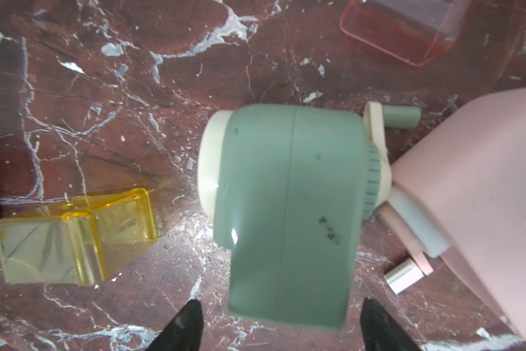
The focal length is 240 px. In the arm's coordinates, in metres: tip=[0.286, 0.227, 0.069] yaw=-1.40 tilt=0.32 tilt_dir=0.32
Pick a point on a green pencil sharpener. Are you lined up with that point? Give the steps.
Green pencil sharpener: pixel (294, 176)
Going straight down, the gripper lands at: (282, 310)
Offset right in the image ≈ 0.004 m
Offset up in the image ≈ 0.051 m
Image right, in the arm's axes = (cos(yaw), sin(yaw)) = (cos(-1.40), sin(-1.40)) = (0.170, -0.985)
Image up, in the arm's axes = (-sin(yaw), cos(yaw)) = (0.985, 0.170)
Move = offset right × image right + offset up × image up = 0.004 × (0.170, -0.985) + 0.051 × (0.985, 0.170) = (0.051, 0.005) m
Target = tip + move = (0.286, 0.227) + (0.051, 0.005) = (0.337, 0.232) m
Length of the move = √(0.051² + 0.005²) = 0.051 m
Lined up (within 0.02 m)? 0.051 ≥ 0.02, so no
